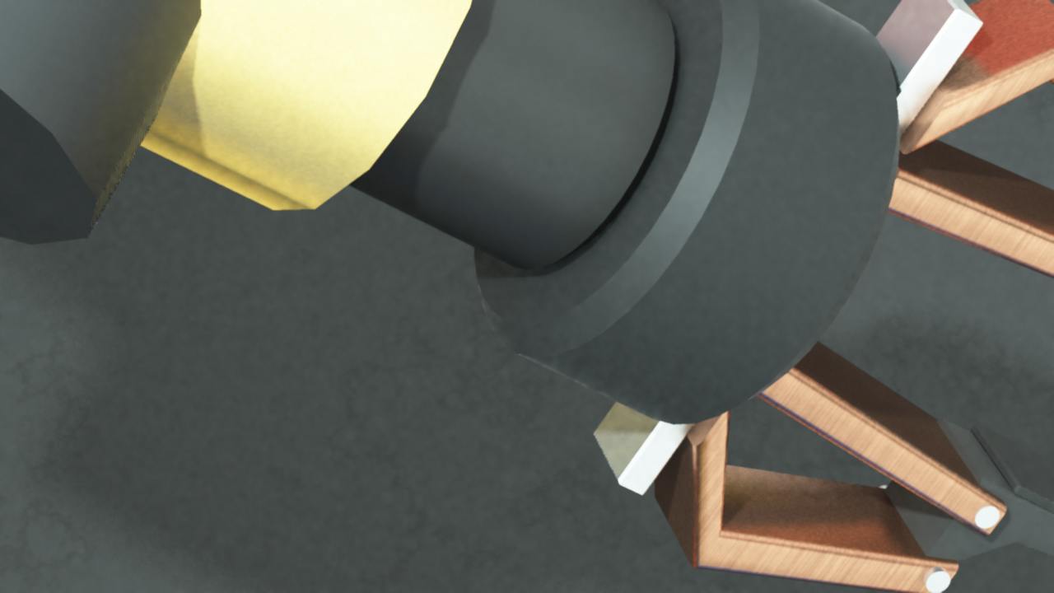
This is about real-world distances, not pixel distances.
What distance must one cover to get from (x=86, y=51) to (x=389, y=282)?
40.1 cm

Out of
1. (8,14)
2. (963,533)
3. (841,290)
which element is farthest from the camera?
(963,533)

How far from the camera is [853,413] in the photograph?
0.612 meters

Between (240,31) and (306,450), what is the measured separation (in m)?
0.364

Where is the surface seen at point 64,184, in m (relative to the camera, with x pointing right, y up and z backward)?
(-0.067, 0.016, -0.514)

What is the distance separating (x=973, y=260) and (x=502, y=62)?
36.7cm

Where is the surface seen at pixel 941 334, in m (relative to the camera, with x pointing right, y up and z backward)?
(0.104, -0.010, -0.892)

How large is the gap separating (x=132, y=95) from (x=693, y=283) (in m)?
0.101

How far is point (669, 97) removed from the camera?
0.569 metres

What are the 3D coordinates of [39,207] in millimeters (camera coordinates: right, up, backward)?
(-73, 13, -529)

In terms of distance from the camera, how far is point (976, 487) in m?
0.627

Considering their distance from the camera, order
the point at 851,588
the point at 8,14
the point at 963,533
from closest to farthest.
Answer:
the point at 8,14, the point at 963,533, the point at 851,588

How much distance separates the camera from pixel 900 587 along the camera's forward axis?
0.634 metres

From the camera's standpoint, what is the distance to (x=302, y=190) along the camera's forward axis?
55.2cm

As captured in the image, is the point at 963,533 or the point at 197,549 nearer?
the point at 963,533

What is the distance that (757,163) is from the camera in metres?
0.560

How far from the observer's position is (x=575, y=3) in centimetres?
56.2

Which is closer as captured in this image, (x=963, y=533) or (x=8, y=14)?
(x=8, y=14)

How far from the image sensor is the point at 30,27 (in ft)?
1.615

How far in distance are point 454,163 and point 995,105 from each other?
3.76 inches

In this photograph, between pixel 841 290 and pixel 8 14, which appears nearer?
pixel 8 14

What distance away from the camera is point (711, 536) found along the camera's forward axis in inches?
24.34

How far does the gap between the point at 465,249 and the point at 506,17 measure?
35.0 centimetres
